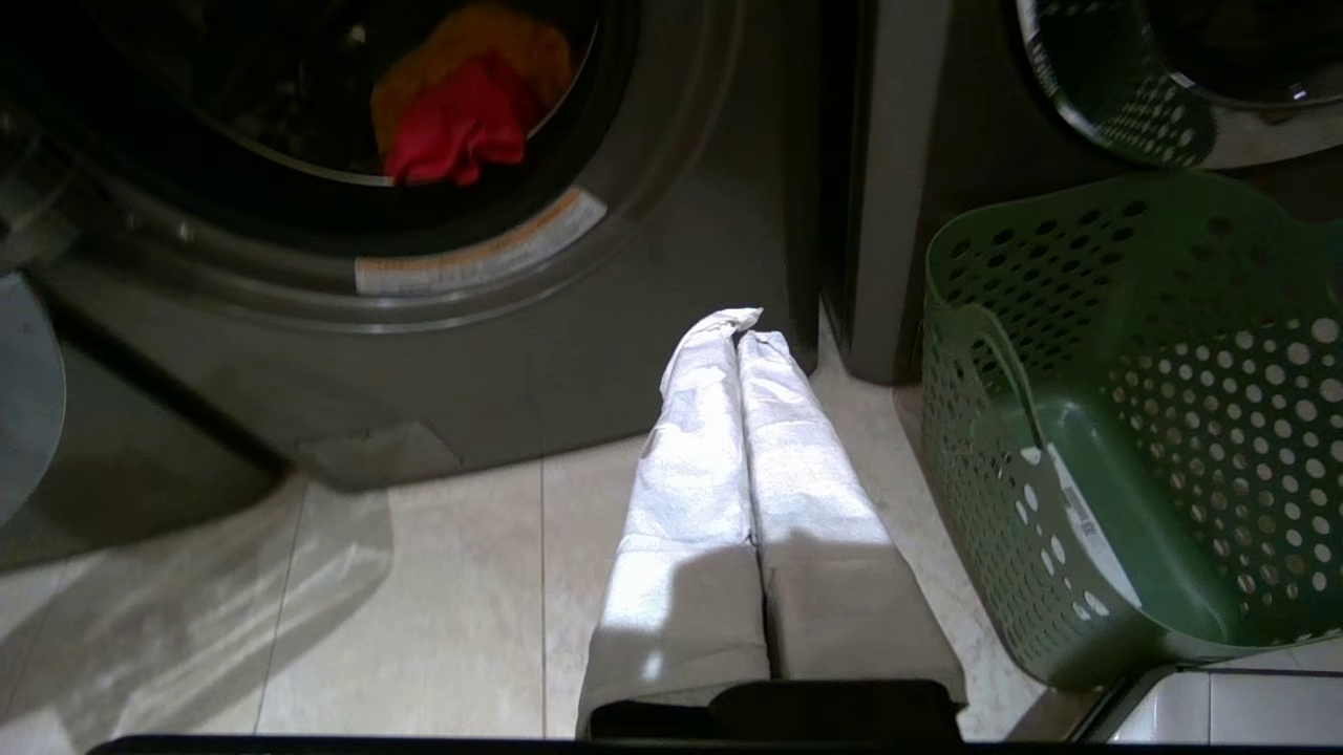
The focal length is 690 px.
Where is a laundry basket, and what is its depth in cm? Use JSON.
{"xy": [1154, 452], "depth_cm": 71.6}
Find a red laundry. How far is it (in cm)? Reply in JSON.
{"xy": [462, 125], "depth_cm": 62.2}
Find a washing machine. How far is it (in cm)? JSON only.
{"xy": [472, 369], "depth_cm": 70.6}
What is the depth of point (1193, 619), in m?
0.66
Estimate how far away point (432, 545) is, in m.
0.84
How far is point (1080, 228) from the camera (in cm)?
61.8
